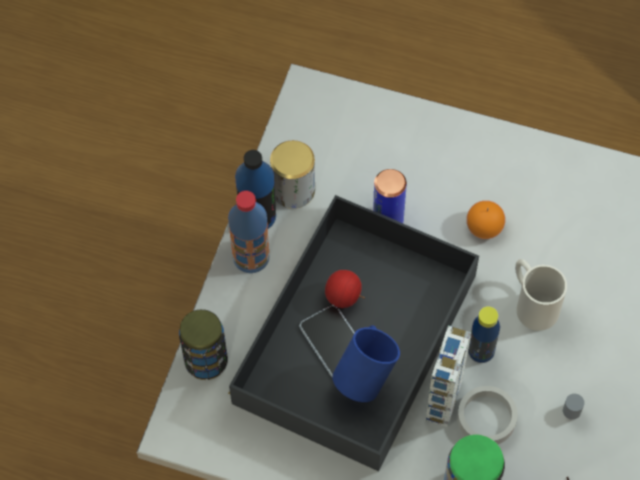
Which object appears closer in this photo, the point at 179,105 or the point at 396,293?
the point at 396,293

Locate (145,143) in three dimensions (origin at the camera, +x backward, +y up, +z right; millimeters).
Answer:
(-3539, 213, -385)

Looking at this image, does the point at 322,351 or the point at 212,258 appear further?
the point at 212,258

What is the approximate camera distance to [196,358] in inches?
98.56

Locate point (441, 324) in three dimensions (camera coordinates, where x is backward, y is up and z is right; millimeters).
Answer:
(-2624, -138, 199)

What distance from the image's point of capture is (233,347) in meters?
2.611

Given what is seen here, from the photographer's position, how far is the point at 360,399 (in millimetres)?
2513

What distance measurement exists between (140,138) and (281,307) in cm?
105.6

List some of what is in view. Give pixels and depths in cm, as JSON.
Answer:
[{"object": "bottle", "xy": [484, 335], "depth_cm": 250.7}, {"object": "can", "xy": [390, 194], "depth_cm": 258.9}]

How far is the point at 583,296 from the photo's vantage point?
2650mm

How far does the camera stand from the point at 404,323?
2.626 meters

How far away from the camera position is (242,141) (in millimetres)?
3540

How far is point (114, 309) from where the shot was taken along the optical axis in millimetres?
3350

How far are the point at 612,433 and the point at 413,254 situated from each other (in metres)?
0.441

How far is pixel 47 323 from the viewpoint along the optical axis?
10.946 feet

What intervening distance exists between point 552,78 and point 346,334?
122.7 centimetres

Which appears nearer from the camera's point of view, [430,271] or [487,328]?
[487,328]

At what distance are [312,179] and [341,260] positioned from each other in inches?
5.65
